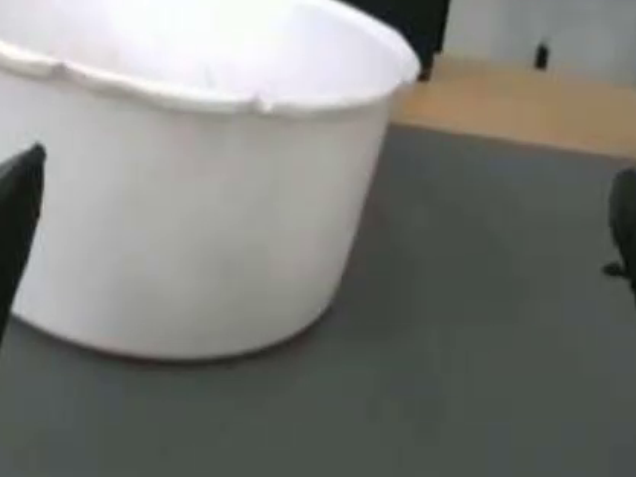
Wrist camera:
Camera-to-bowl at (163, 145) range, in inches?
About 10.2 inches
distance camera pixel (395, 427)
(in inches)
About 12.0 inches
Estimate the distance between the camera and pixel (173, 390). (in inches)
About 11.5 inches
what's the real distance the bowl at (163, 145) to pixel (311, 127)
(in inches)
About 2.3 inches
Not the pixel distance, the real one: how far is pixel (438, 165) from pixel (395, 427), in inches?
About 10.9 inches
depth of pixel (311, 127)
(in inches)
About 11.1 inches
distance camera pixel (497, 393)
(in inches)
About 13.2 inches
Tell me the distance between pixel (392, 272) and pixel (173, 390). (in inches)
About 6.0 inches
